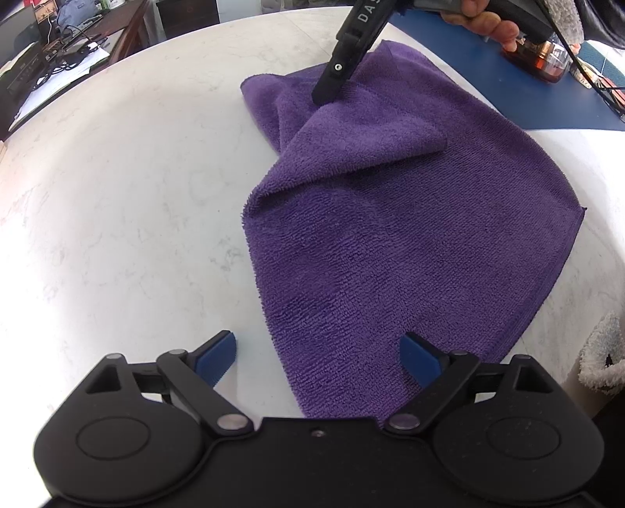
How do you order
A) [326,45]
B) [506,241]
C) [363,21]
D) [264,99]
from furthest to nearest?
1. [326,45]
2. [264,99]
3. [506,241]
4. [363,21]

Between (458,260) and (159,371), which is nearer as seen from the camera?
(159,371)

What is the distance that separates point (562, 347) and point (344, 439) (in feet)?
0.641

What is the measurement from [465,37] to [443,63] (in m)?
0.186

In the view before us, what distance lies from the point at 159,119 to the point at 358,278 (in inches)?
9.66

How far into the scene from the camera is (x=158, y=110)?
0.237 metres

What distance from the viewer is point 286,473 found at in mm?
46

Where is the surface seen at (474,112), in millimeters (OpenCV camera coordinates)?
(145, -145, 215)

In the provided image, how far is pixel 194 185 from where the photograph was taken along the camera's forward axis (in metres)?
0.195

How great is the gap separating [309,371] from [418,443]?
91mm

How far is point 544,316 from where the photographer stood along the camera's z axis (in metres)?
0.159

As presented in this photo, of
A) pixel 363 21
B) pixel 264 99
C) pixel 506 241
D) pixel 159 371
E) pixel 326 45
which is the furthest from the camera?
pixel 326 45

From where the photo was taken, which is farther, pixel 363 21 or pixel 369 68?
pixel 369 68

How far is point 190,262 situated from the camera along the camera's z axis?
17.1 cm

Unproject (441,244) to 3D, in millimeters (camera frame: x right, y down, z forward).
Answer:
(75, -15, 168)

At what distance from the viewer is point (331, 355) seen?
5.60 inches

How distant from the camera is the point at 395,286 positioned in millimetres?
157

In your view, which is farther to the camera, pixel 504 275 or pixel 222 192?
pixel 222 192

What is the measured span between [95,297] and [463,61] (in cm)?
49.7

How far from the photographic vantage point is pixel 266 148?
20.9cm

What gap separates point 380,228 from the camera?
0.560ft

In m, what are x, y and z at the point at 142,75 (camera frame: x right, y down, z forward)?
(-0.236, -0.260, 0.275)

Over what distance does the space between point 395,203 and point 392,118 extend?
8.2cm
